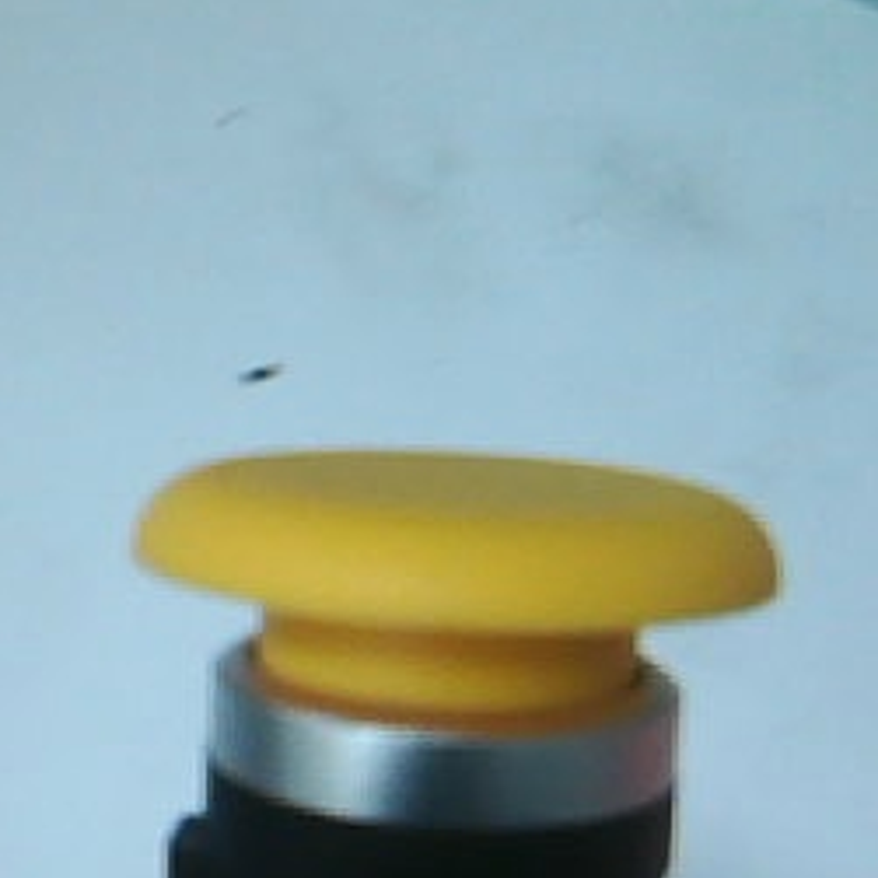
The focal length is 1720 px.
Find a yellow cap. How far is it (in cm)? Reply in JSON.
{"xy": [435, 585], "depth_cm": 9.2}
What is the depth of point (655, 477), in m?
0.115
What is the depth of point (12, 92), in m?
0.383
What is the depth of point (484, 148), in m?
0.358
